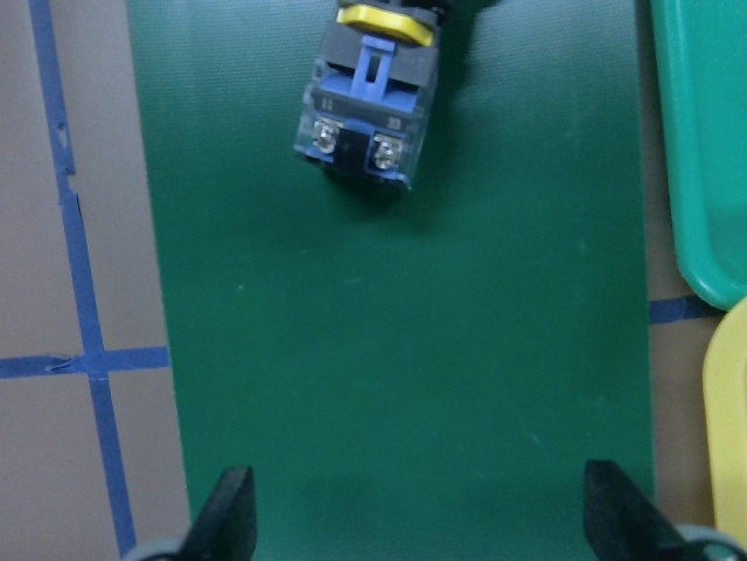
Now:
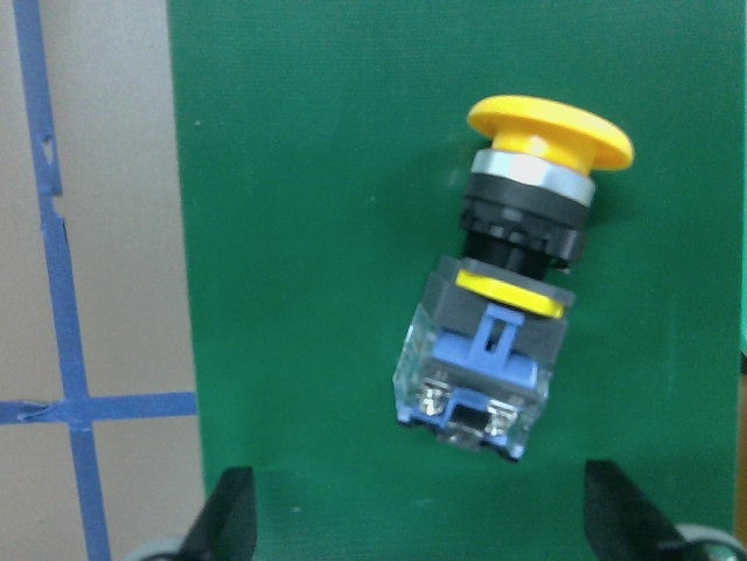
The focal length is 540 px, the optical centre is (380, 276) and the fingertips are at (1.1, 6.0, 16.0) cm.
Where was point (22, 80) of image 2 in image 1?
[40, 76]
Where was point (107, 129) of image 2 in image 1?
[110, 114]
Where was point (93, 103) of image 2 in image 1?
[98, 92]
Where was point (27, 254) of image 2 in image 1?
[49, 227]
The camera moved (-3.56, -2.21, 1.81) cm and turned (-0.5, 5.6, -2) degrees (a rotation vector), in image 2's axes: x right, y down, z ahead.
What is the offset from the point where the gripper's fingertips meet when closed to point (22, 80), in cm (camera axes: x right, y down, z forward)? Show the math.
In image 1: (40, 76)
Lens distortion: small
Corrected for the turn = (40, 76) rotated by (0.5, -5.6, 2) degrees = (-32, 43)
Shift in x = -32 - 22 = -54 px
Pixels from centre = -32 - 380 = -412 px
Depth = (focal length · move right - pixels from centre · move ahead) / shift = (540 · (-3.56) - (-412) · 1.81) / (-54) = (-1922.4 - (-745.72)) / (-54) = -1176.68 / (-54) = 21.8 cm
Right of the camera ≈ -14.6 cm
Down from the camera ≈ -8.0 cm
Offset = (right, down, depth) - fingertips = (-14.6, -8.0, 21.8) - (1.1, 6.0, 16.0) = (-15.7, -14.0, 5.8) cm
Would closing now pinch that exact spot? no
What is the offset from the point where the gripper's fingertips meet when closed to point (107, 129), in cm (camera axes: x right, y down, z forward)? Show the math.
In image 1: (110, 114)
Lens distortion: small
Corrected for the turn = (110, 114) rotated by (0.5, -5.6, 2) degrees = (46, 89)
Shift in x = 46 - 107 = -61 px
Pixels from centre = 46 - 380 = -334 px
Depth = (focal length · move right - pixels from centre · move ahead) / shift = (540 · (-3.56) - (-334) · 1.81) / (-61) = (-1922.4 - (-604.54)) / (-61) = -1317.86 / (-61) = 21.6 cm
Right of the camera = (x - centre x) · depth / focal length = (107 - 380) · 21.6 / 540 = -10.9 cm
Down from the camera = (y - centre y) · depth / focal length = (129 - 276) · 21.6 / 540 = -5.9 cm
Offset = (right, down, depth) - fingertips = (-10.9, -5.9, 21.6) - (1.1, 6.0, 16.0) = (-12.0, -11.9, 5.6) cm
Would closing now pinch that exact spot? no
